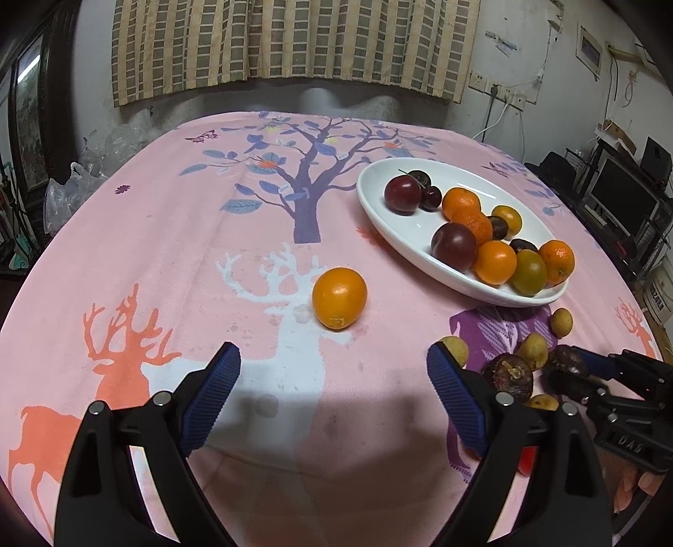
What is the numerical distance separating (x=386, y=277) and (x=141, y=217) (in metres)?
0.26

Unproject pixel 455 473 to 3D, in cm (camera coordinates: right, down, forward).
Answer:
(6.9, 11.1, 10.2)

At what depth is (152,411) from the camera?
0.06m

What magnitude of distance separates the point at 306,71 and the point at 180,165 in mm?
648

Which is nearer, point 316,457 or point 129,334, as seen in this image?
point 316,457

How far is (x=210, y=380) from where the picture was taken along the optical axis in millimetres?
82

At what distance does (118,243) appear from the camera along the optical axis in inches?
7.52

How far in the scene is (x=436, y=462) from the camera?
0.355ft

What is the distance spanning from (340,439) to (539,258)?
0.22 m

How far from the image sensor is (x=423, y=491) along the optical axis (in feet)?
0.32

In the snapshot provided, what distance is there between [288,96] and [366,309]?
3.219 feet

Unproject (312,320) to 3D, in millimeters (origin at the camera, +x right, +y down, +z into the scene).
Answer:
(-13, 29, 169)

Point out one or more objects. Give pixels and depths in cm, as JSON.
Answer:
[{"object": "pink tablecloth", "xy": [168, 236], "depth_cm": 20.6}, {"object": "loose orange kumquat", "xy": [339, 298], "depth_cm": 15.4}]

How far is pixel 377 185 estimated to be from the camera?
27.7 cm

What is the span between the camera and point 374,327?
6.67 inches

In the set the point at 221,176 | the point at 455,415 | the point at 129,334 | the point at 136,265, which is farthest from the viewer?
the point at 221,176

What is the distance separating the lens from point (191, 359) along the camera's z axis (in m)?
0.14

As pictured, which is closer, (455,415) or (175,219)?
(455,415)
